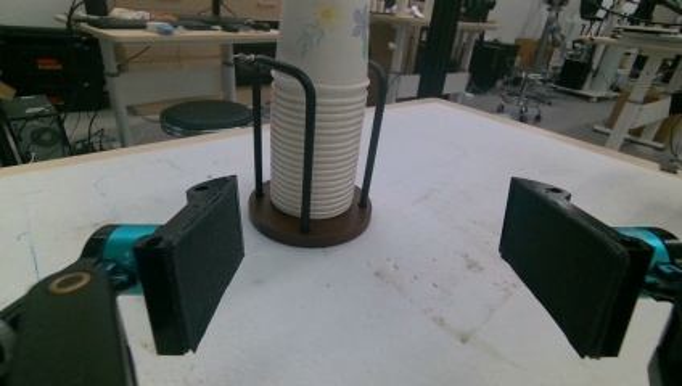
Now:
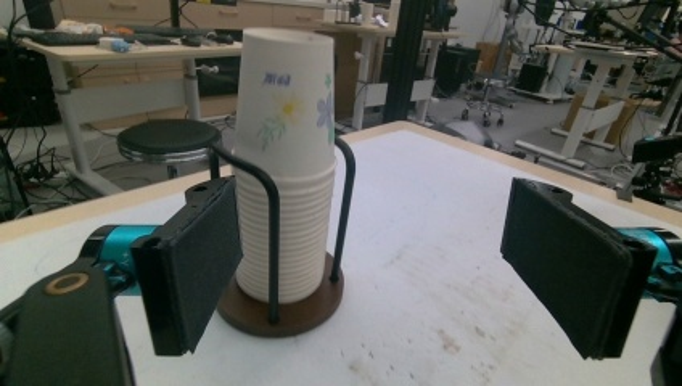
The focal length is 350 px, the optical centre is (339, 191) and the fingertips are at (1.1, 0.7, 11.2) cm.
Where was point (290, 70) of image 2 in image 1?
out of view
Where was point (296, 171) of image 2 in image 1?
[332, 79]
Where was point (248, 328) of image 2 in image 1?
[281, 237]
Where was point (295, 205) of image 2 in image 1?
[329, 113]
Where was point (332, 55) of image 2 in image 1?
out of view
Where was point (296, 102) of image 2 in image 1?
[335, 8]
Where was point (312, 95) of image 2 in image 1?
[350, 3]
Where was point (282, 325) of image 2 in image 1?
[312, 235]
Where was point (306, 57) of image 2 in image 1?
out of view
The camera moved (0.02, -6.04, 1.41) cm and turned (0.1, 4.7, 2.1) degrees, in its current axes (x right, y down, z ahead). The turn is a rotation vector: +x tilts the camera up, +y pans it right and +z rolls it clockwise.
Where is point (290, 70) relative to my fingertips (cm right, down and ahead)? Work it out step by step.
In image 1: out of view, so can't triangulate
Estimated depth ≈ 18.9 cm
Right of the camera = (x − centre x) × depth / focal length = (290 − 339) × 18.9 / 350 = -2.6 cm
Down from the camera = (y − centre y) × depth / focal length = (70 − 191) × 18.9 / 350 = -6.5 cm
From the fingertips = (right, down, depth) − fingertips = (-2.6, -6.5, 18.9) − (1.1, 0.7, 11.2) = (-3.7, -7.2, 7.7) cm
If I closed now, would that point be between the fingertips? no
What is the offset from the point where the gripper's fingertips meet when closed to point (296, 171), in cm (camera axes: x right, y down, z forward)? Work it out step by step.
In image 1: (332, 79)
Lens distortion: small
With the camera's turn undone = (332, 79) rotated by (-0.1, -4.7, -2.1) degrees = (299, 80)
Disparity in y = 80 − 171 = -91 px
Pixels from centre = 80 − 191 = -111 px
Depth = (focal length × move down − pixels from centre × move ahead) / disparity = (350 × (-6.04) − (-111) × 1.41) / (-91) = (-2114 − (-156.51)) / (-91) = -1957.49 / (-91) = 21.5 cm
Right of the camera = (x − centre x) × depth / focal length = (296 − 339) × 21.5 / 350 = -2.6 cm
Down from the camera = (y − centre y) × depth / focal length = (171 − 191) × 21.5 / 350 = -1.2 cm
From the fingertips = (right, down, depth) − fingertips = (-2.6, -1.2, 21.5) − (1.1, 0.7, 11.2) = (-3.7, -1.9, 10.3) cm
If I closed now, would that point be between the fingertips? no
